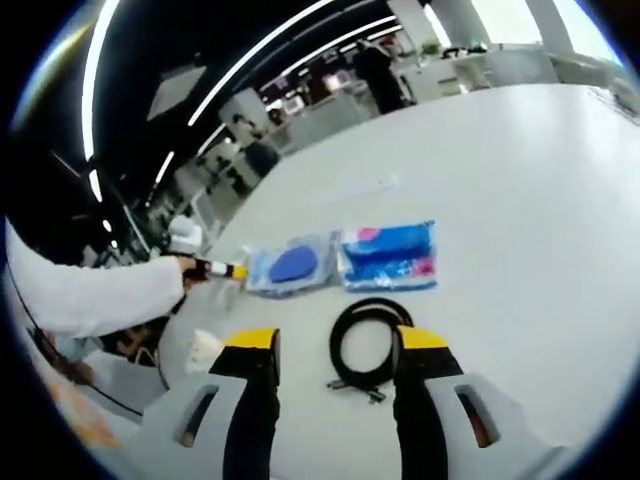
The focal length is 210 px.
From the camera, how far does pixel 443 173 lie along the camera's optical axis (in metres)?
0.352

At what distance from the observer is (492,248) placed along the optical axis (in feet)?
0.680

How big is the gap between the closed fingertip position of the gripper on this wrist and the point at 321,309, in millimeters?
171

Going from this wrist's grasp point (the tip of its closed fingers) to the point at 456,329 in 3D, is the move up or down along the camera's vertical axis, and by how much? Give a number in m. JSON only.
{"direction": "down", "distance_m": 0.043}

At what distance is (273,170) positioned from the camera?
1.099 meters

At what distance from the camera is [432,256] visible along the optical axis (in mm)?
244

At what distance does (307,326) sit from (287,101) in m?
3.838

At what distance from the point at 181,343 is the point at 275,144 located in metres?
2.702

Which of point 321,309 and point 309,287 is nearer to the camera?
point 321,309

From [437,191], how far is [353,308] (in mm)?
240

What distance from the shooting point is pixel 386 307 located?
239 mm

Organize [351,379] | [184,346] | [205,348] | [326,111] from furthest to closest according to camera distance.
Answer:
[326,111], [184,346], [205,348], [351,379]

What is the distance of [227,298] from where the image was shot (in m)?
0.439

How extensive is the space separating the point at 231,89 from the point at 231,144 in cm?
126.8

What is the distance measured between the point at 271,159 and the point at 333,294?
3634mm

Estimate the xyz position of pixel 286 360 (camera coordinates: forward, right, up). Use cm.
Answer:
(25.1, -6.2, -17.4)

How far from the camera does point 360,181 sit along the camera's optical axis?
48.9cm

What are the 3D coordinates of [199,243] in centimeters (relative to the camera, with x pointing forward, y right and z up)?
(36.2, -26.2, -1.8)

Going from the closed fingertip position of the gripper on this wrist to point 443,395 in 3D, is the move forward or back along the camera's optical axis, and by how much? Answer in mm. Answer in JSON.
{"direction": "back", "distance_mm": 81}

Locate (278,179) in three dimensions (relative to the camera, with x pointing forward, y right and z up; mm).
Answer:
(890, -232, 241)

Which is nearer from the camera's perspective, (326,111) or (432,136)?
(432,136)

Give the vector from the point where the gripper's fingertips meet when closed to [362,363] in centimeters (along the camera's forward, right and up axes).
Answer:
(7.5, 2.3, -8.8)

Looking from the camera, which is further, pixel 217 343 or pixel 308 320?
pixel 217 343

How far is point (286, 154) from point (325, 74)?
147.4 centimetres

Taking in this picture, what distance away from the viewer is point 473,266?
8.26 inches

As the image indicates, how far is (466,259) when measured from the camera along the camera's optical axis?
221 millimetres

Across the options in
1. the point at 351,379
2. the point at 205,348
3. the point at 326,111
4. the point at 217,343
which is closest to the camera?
the point at 351,379
